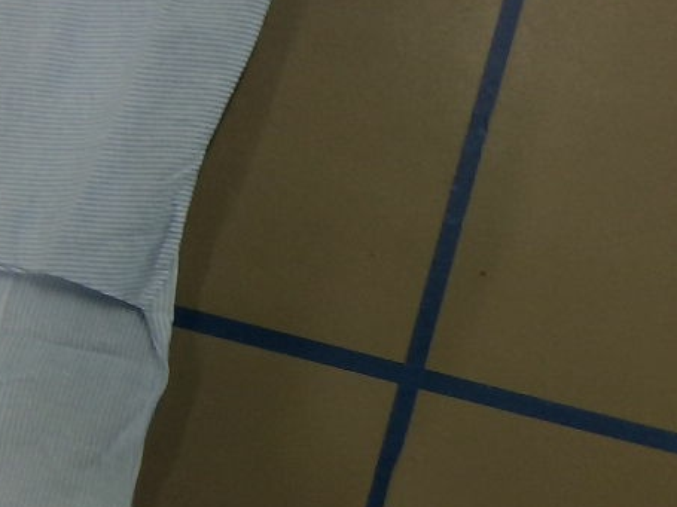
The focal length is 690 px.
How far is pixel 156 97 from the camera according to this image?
0.328 meters

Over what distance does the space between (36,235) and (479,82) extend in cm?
22.4

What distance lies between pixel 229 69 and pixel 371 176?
0.277ft

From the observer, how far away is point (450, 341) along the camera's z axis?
1.087 feet

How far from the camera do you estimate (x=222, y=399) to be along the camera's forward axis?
0.328 meters

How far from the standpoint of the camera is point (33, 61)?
0.336 m

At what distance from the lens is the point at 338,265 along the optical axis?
333 millimetres

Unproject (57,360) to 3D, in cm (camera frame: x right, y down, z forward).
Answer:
(-13.1, 5.0, 32.5)

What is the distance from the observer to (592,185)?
1.108 ft

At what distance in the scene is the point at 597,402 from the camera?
33.0 centimetres

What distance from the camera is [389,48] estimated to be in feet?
1.121

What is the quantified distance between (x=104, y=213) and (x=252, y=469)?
0.453 feet

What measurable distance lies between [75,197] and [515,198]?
0.210 metres

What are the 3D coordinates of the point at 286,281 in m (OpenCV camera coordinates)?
(-0.025, 0.014, 0.332)

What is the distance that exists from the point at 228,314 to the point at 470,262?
120mm

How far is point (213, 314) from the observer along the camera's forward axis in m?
0.331

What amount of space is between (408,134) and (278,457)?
168 mm

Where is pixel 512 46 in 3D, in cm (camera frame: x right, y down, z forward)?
(8.7, -10.3, 34.2)
